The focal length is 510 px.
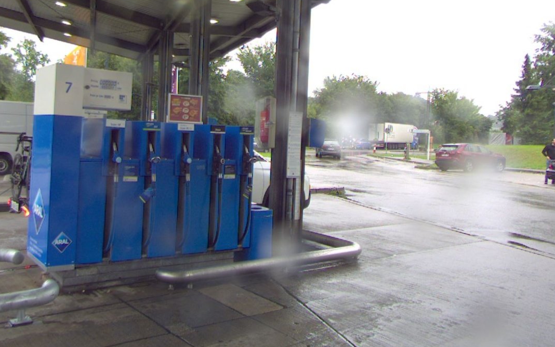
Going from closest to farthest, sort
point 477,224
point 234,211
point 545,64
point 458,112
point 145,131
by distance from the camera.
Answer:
point 145,131, point 234,211, point 477,224, point 545,64, point 458,112

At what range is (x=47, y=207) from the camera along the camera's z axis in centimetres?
433

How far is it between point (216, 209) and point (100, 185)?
4.48 feet

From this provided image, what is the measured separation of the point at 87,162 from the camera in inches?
181

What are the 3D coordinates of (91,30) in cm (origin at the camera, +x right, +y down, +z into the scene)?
(-798, -589, 2082)

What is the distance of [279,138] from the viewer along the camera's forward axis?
6.51 meters

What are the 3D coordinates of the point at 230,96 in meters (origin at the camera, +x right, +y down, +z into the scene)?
(-5.55, -8.67, 59.92)

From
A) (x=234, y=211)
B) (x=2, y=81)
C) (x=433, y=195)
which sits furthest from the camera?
(x=2, y=81)

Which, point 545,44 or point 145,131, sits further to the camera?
point 545,44

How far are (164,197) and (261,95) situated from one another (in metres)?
1.99

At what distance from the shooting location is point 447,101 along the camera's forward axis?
82.0 m

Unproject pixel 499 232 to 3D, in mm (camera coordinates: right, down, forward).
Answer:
(3432, 870, 8760)

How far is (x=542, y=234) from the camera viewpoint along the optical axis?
347 inches

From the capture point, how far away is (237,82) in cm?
6277

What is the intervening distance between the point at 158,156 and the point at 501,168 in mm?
30047

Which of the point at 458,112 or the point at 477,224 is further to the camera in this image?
the point at 458,112

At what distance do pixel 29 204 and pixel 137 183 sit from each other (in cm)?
104

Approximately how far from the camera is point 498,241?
790 cm

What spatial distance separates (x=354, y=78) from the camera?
3170 inches

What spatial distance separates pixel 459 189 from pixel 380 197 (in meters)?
3.86

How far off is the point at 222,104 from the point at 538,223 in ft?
149

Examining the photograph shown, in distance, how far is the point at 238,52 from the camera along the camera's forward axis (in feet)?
204
